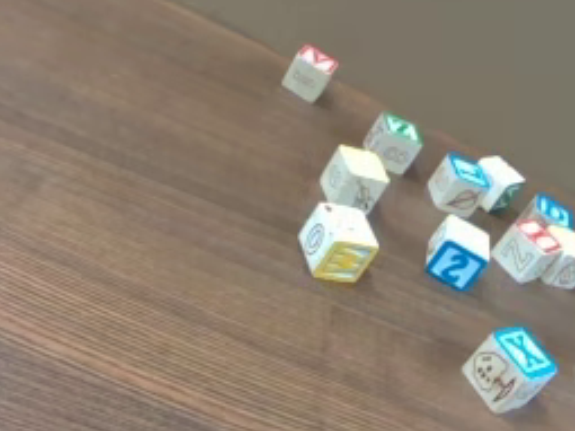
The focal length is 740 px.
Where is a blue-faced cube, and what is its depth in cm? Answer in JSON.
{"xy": [510, 366], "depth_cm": 37.3}
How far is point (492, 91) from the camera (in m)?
0.637
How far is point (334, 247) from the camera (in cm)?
39.6
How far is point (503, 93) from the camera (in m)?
0.638
